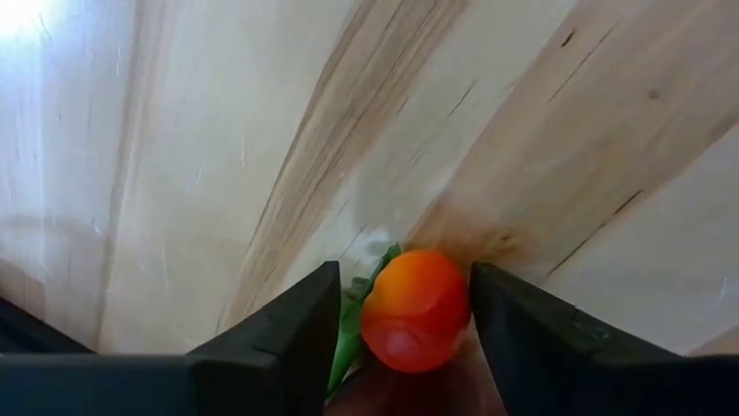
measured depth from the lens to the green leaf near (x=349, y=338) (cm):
12.1
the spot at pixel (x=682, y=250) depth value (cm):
9.6
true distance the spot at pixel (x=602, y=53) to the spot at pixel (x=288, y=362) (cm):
8.9
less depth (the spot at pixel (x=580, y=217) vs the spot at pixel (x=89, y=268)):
spot at pixel (x=580, y=217)
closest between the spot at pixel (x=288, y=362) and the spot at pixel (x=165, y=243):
spot at pixel (x=288, y=362)
